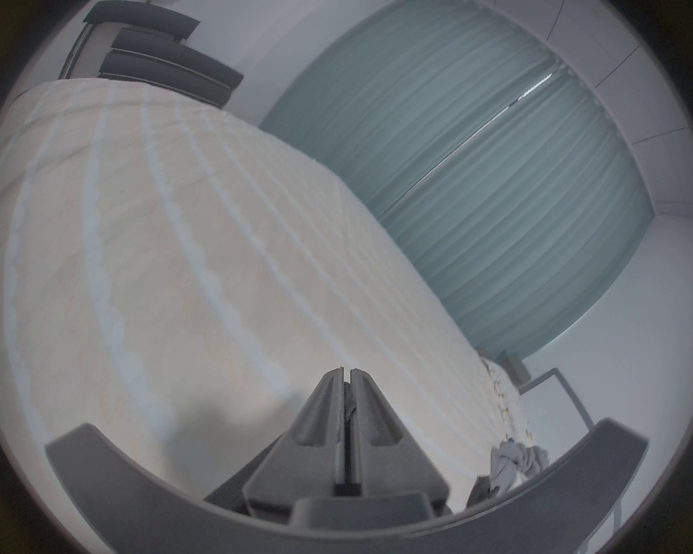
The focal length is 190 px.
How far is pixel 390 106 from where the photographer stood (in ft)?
3.63

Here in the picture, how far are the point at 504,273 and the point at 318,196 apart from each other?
54.57 inches

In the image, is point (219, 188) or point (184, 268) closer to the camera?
point (184, 268)

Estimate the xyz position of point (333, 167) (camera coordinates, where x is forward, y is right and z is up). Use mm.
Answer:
(1393, -99, 892)

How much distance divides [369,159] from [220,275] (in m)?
1.48

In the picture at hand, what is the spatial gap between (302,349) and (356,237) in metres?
0.38

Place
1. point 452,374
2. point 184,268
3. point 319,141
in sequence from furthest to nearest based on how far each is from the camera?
point 319,141 → point 452,374 → point 184,268

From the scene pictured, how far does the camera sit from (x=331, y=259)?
12.19 inches

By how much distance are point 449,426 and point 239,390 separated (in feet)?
1.15

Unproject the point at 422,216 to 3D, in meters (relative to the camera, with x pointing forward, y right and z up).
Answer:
(1.246, 0.543, 0.426)

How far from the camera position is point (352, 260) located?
1.208 feet

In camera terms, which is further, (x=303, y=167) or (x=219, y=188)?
(x=303, y=167)

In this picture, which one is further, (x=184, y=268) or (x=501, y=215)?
(x=501, y=215)

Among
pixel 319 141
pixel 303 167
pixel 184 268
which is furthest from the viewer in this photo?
pixel 319 141

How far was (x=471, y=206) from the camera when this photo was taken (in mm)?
1100

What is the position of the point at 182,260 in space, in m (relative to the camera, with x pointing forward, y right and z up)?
(0.117, -0.127, 0.012)

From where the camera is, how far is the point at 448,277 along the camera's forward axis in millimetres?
1267

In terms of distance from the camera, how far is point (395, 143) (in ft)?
3.87

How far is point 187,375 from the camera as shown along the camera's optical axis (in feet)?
0.27

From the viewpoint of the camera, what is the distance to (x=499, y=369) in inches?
35.03

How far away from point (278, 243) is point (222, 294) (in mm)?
110

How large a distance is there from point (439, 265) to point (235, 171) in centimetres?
134.1

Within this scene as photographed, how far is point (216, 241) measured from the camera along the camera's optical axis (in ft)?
0.50
